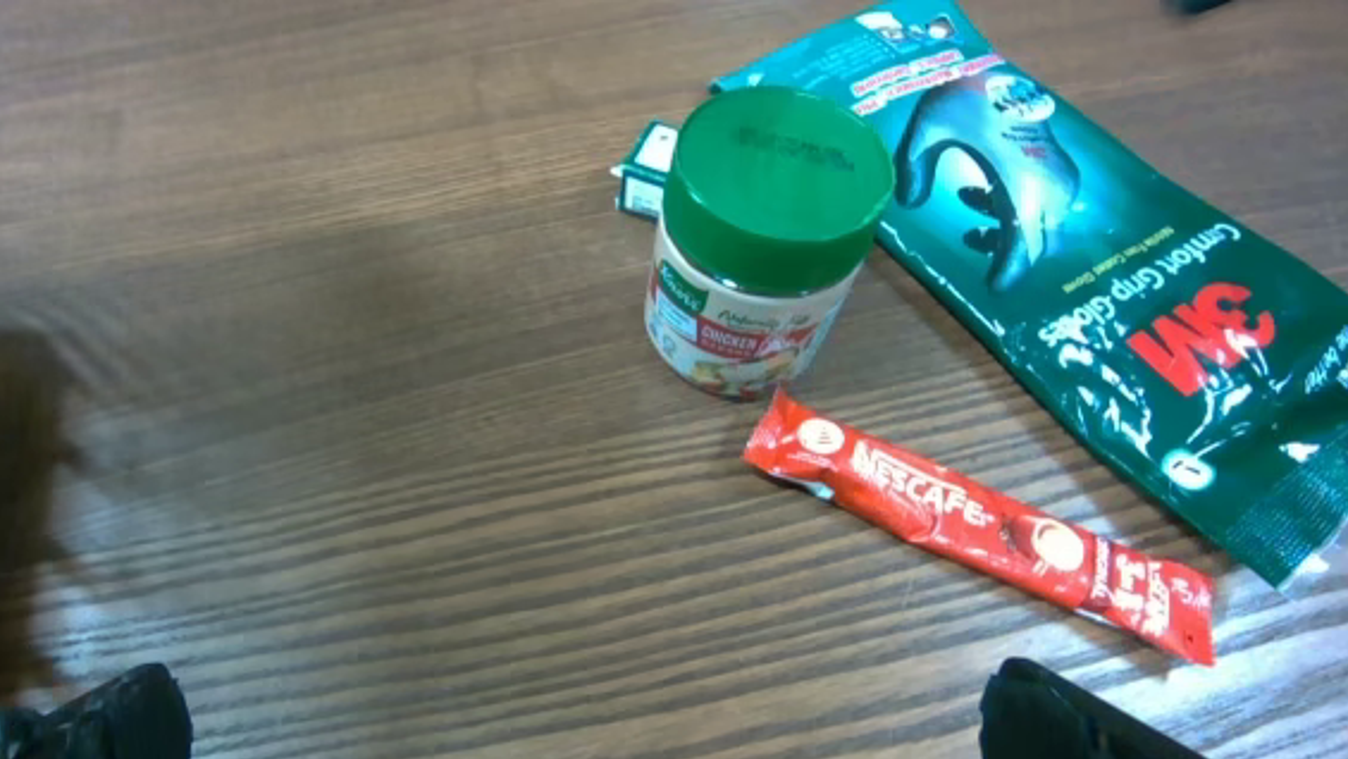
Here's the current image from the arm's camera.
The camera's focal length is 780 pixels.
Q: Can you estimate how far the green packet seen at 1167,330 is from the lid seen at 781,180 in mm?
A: 178 millimetres
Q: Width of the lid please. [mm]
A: 61 millimetres
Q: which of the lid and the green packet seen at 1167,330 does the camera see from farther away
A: The green packet
